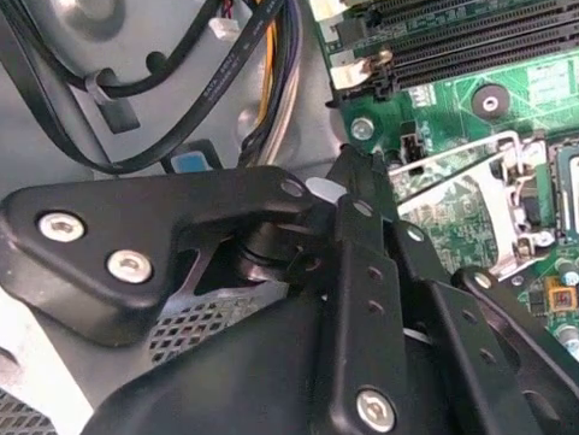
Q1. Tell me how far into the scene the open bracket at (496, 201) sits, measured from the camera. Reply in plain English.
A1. Estimated at 0.165 m.

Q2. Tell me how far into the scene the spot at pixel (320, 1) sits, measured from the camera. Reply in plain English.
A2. Estimated at 0.133 m.

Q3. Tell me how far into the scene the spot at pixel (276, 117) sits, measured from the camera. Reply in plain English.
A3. Estimated at 0.161 m.

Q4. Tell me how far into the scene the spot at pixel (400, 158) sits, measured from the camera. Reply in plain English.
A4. Estimated at 0.166 m.

